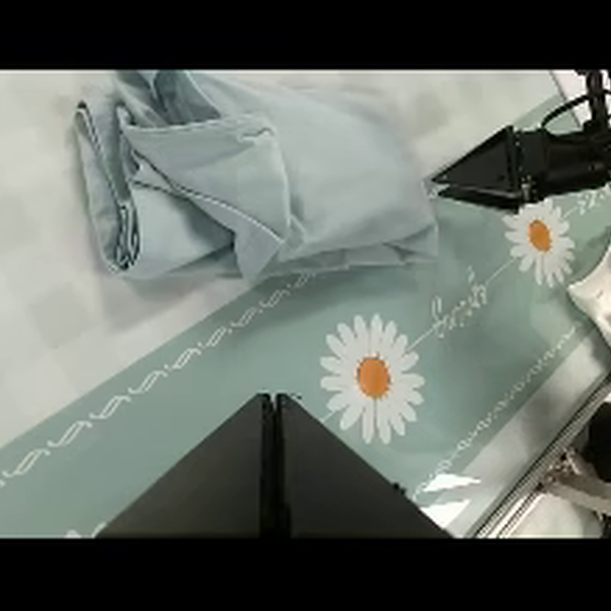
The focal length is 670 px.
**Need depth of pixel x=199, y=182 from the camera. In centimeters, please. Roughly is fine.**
54cm.

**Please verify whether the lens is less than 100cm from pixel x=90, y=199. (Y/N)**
Y.

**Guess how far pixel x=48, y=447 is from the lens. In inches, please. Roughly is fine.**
18in.

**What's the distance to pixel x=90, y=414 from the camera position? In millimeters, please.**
487mm.

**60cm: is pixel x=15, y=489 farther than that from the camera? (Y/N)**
N.

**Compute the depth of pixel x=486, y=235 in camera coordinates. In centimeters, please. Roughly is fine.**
76cm.

